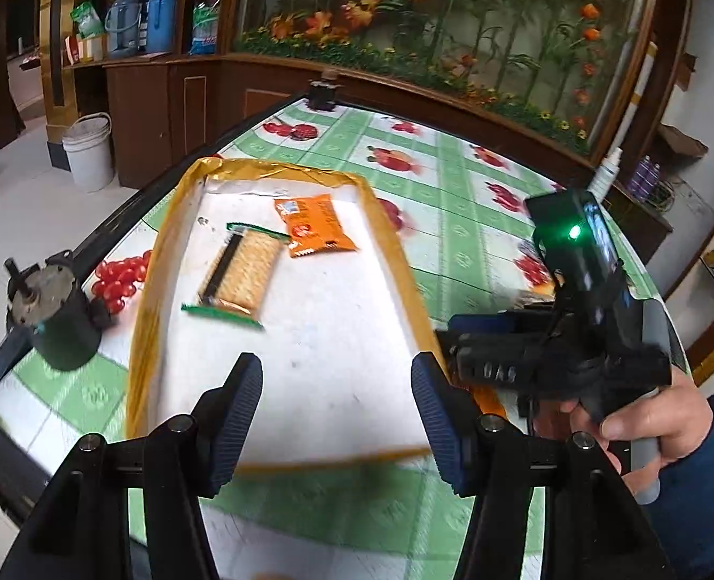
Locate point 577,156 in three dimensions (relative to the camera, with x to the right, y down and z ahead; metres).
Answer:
(1.021, -0.591, 1.170)

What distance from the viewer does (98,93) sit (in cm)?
119.8

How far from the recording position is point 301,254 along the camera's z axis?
0.289 m

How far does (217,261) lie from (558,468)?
0.247 meters

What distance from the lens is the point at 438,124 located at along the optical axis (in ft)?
3.975

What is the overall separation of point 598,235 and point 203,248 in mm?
289

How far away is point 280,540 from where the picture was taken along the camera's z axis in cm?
13.9

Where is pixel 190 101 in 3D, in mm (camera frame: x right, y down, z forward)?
(-735, -841, 1161)

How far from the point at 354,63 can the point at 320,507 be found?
1.421 metres

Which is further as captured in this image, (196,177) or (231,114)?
(231,114)

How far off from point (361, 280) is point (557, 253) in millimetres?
179

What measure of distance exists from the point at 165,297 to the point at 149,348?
5.2 cm

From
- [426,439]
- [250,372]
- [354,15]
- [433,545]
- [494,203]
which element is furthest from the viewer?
[354,15]

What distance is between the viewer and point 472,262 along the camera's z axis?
0.351 metres

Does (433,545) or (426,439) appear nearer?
(433,545)

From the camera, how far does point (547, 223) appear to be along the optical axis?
13.8 centimetres

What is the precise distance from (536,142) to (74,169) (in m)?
2.345

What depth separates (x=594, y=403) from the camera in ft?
0.431

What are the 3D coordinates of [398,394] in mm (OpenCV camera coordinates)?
(29, 73, 221)

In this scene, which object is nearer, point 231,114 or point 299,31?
point 299,31

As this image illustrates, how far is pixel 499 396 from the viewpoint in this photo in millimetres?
239

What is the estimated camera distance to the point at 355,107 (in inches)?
25.79

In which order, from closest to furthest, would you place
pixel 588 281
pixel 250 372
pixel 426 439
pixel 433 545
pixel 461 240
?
pixel 250 372, pixel 588 281, pixel 433 545, pixel 426 439, pixel 461 240
